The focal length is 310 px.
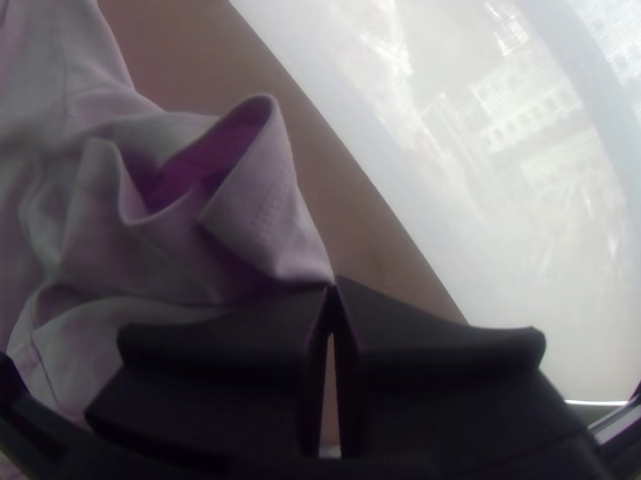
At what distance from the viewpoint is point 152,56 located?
0.190 metres

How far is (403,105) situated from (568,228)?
28.4 cm

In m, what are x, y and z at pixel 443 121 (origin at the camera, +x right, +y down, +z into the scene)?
(0.144, -0.137, 0.318)

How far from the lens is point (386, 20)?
0.306 meters

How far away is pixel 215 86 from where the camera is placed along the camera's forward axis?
0.682ft

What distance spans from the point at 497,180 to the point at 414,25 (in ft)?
0.761

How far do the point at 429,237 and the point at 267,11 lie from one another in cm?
28.0

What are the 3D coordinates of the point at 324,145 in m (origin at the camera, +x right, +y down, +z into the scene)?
(0.003, -0.075, 0.234)

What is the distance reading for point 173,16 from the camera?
0.656 ft

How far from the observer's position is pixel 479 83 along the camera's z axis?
12.09 inches

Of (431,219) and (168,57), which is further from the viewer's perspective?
(431,219)

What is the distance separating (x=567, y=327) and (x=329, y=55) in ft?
1.763

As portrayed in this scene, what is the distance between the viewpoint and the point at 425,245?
10.81 inches

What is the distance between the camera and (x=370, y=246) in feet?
0.768

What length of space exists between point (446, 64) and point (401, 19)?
0.279 ft

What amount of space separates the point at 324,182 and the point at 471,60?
0.867ft

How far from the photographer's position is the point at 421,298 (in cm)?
24.4

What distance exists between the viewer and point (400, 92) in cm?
29.6

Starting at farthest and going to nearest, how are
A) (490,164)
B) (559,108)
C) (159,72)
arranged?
(490,164) > (559,108) > (159,72)

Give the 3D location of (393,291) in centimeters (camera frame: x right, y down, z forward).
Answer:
(5.7, 4.1, 23.6)

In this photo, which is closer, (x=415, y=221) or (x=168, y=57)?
(x=168, y=57)

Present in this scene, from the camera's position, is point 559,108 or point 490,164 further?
point 490,164

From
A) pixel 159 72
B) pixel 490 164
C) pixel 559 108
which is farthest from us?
pixel 490 164
